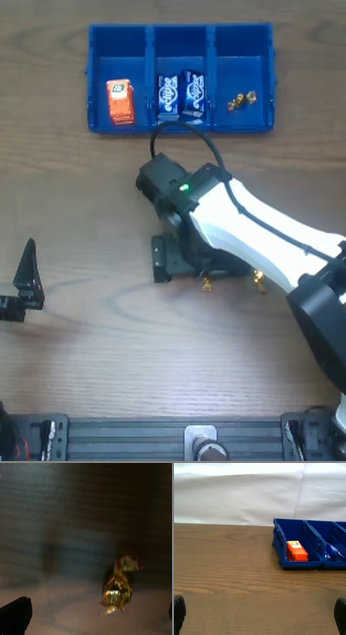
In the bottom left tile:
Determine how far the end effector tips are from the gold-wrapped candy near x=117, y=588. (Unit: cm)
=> 1.1 centimeters.
